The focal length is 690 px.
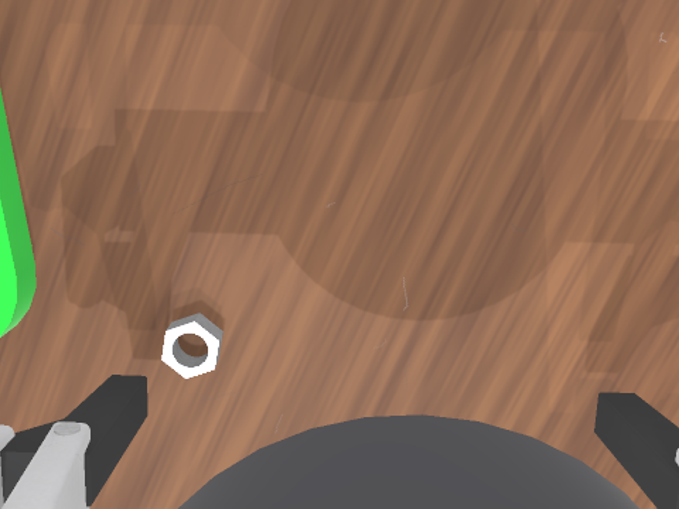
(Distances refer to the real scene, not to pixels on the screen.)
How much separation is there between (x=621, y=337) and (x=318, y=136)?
0.288 ft

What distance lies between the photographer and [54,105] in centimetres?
15.6

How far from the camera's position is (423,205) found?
16.3 centimetres

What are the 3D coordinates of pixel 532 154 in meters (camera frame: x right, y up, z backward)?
(0.044, 0.023, -0.160)

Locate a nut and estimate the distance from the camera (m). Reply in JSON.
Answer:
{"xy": [180, 357], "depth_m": 0.167}

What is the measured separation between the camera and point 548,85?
0.514 ft

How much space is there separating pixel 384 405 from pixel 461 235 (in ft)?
0.154

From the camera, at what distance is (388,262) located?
166 millimetres

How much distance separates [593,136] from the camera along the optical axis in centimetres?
16.0

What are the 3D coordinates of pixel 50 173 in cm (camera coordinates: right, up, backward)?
(-6.8, 1.9, -16.0)

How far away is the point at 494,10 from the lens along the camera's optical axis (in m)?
0.153

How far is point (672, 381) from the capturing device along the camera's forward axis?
0.174m

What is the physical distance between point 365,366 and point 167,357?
4.8 cm

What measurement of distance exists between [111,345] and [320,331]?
0.171 ft

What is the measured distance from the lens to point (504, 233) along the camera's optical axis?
0.540 ft
